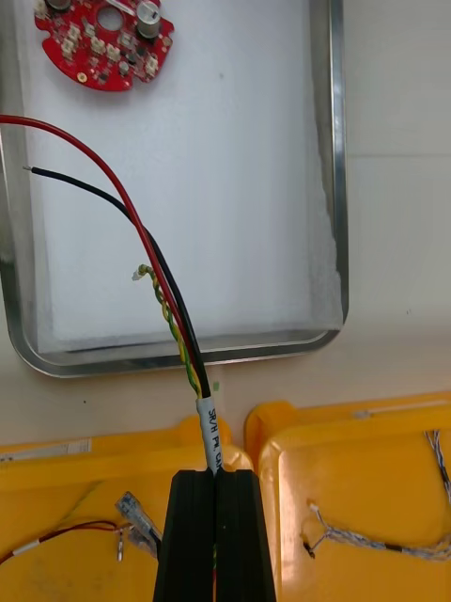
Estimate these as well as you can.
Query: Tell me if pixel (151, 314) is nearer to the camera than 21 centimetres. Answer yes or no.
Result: no
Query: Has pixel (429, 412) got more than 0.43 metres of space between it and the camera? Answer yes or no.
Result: no
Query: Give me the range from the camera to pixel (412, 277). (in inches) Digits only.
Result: 13.3
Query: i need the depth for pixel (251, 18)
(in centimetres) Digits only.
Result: 28.6
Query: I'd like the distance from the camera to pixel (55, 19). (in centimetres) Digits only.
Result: 25.6
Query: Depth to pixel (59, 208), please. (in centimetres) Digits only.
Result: 28.2
